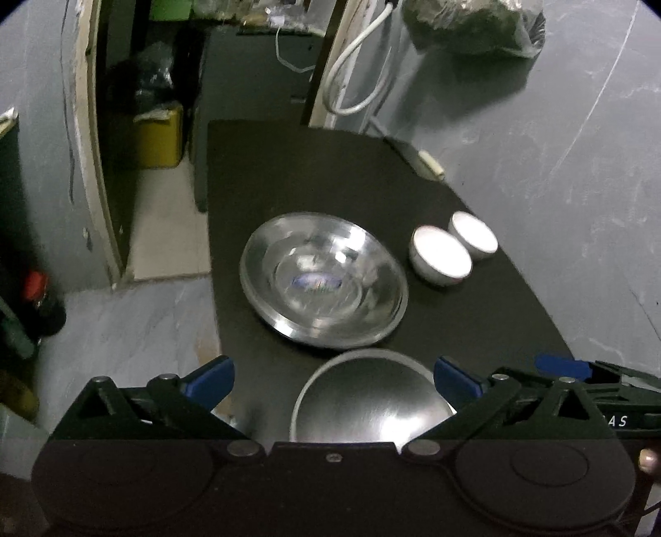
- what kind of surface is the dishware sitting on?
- it's on a dark, smooth tabletop next to a grey wall.
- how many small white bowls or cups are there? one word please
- two
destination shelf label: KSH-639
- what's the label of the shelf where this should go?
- shelf KSH-639
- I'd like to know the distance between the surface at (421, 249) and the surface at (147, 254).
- 118.8 cm
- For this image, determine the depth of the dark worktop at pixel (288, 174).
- 44.2 cm
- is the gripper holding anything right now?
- no, nothing between its jaws
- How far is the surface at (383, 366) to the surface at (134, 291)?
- 114.5 cm
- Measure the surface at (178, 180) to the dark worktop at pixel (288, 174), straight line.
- 138.4 cm
